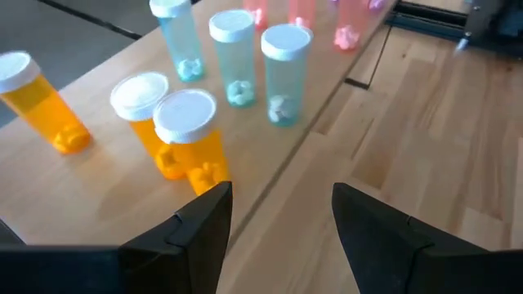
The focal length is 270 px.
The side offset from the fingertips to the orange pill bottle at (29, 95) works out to 0.134 meters to the left.
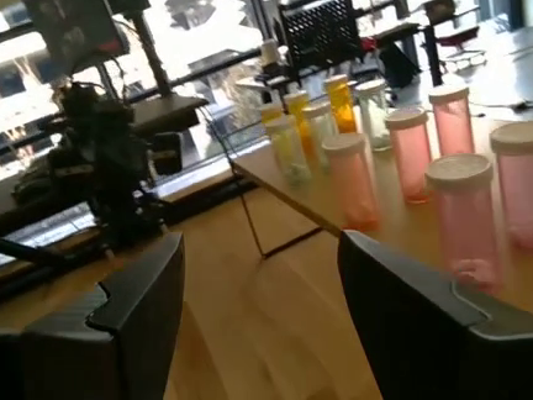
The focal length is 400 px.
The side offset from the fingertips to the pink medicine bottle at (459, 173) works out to 0.088 meters to the right.
